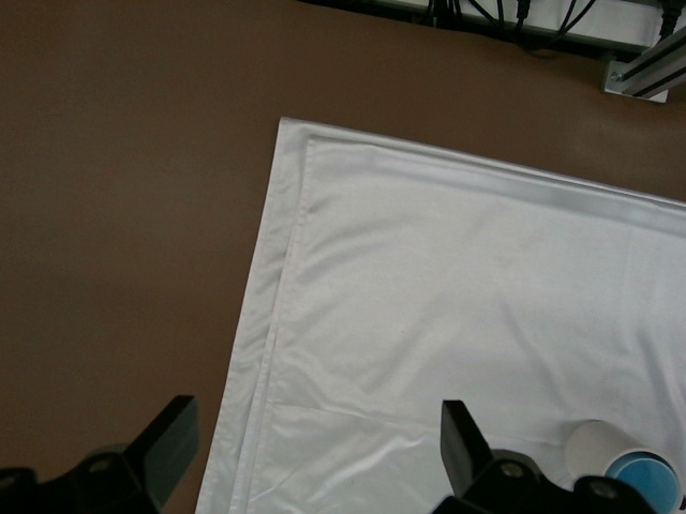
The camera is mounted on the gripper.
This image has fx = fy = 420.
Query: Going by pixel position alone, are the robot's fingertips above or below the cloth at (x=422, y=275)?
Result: below
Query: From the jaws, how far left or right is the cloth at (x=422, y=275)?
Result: right by 11.0 cm
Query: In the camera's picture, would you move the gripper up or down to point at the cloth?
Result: up
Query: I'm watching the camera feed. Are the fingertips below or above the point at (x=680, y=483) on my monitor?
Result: above
